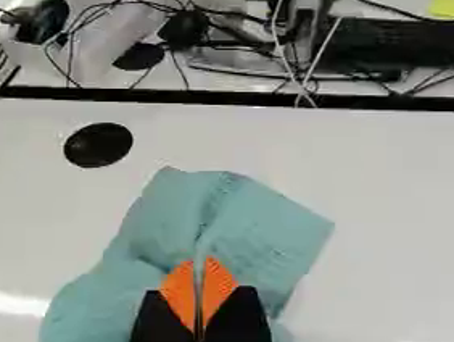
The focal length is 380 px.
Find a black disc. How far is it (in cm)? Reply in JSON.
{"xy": [103, 144], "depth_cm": 48.4}
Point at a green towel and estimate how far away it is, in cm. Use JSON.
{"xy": [185, 216], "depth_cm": 21.2}
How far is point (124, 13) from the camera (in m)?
0.615
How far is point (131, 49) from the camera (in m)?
0.628
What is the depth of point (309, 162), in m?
0.450
